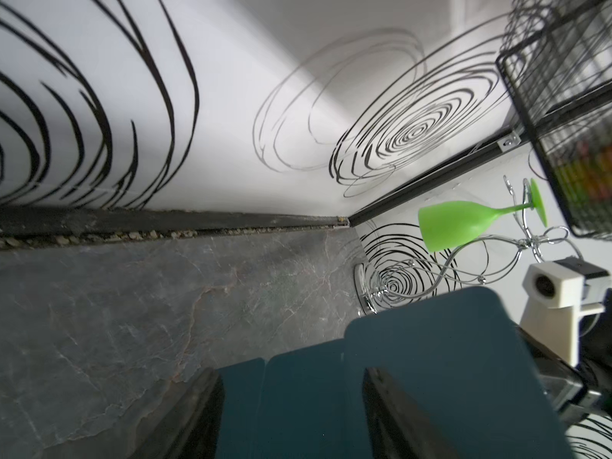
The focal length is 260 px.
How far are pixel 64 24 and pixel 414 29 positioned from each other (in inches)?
9.30

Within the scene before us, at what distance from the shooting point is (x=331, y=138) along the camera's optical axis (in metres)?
0.322

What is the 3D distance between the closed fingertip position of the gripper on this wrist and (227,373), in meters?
0.106

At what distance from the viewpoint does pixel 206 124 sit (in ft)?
0.684

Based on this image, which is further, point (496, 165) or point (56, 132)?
point (496, 165)

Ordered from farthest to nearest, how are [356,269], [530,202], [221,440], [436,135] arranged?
[356,269]
[436,135]
[530,202]
[221,440]

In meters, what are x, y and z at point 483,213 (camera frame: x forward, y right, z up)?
(0.449, 0.297, 0.025)

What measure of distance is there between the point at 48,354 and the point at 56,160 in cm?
12.1

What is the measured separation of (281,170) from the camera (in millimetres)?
336

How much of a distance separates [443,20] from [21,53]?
28.7cm

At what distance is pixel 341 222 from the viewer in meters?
0.713

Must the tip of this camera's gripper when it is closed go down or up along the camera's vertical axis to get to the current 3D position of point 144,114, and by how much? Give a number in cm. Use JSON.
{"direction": "up", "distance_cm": 12.6}

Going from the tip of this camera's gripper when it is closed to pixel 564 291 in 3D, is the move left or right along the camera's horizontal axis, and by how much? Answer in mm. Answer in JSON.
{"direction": "right", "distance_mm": 232}

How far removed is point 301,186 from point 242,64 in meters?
0.242

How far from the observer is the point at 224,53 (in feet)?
0.533

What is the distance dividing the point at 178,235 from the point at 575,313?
0.392 metres

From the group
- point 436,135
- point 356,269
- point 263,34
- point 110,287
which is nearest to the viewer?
point 263,34

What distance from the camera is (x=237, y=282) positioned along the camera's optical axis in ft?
0.999

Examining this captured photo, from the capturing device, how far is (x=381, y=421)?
7.9 cm

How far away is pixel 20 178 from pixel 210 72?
0.149 metres

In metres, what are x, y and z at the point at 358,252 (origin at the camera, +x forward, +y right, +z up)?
(0.687, 0.137, -0.058)

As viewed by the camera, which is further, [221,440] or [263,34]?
[263,34]

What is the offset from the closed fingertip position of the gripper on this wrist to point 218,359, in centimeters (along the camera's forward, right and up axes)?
(15.1, -8.2, -6.8)

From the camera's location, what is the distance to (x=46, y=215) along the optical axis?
19.2 centimetres

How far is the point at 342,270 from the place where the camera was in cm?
56.2

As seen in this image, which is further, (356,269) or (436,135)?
(356,269)

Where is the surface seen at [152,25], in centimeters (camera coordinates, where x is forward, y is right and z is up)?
(13.1, -8.1, 10.0)
